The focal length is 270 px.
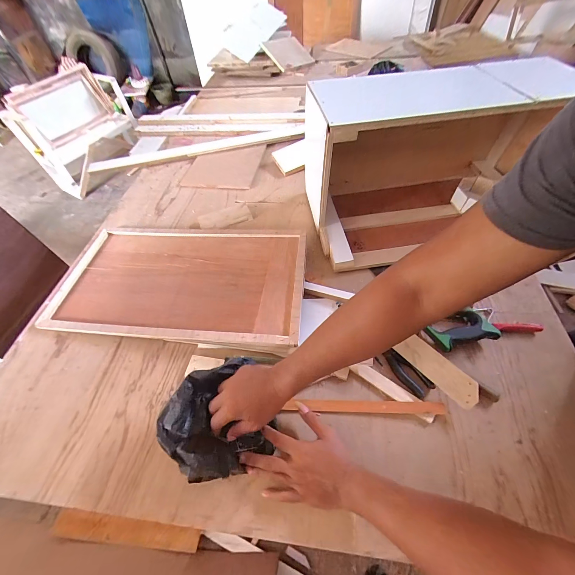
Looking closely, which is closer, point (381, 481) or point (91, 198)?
point (381, 481)

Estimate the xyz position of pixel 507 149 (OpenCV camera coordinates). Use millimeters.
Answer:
(647, -406, 791)

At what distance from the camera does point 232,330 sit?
56.4 cm

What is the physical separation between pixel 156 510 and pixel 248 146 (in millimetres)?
1062

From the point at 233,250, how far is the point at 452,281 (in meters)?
0.53

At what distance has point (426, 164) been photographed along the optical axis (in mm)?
794

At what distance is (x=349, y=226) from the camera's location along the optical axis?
73.5 cm

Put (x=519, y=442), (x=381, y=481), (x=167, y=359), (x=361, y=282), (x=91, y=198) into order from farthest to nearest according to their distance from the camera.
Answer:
(x=91, y=198) → (x=361, y=282) → (x=167, y=359) → (x=519, y=442) → (x=381, y=481)

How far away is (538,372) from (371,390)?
309 mm

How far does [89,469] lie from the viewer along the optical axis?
1.514 ft

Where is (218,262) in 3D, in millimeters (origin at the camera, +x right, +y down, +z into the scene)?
(-179, -65, 694)

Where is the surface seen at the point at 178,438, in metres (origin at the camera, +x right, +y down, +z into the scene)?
(-0.167, 0.232, 0.413)

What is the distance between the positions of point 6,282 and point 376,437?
1444 millimetres

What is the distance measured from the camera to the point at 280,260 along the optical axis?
66.7 cm

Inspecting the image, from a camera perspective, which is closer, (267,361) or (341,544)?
(341,544)

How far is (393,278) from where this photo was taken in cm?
34.4

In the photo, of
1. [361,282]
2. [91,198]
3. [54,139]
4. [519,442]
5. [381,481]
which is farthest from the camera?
[91,198]

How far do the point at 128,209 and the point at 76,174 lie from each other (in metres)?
1.64

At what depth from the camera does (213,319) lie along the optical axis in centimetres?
58.8

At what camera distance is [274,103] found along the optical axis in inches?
50.97

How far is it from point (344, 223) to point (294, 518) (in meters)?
0.64

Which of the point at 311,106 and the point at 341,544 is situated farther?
the point at 311,106

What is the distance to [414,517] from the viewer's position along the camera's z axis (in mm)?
308
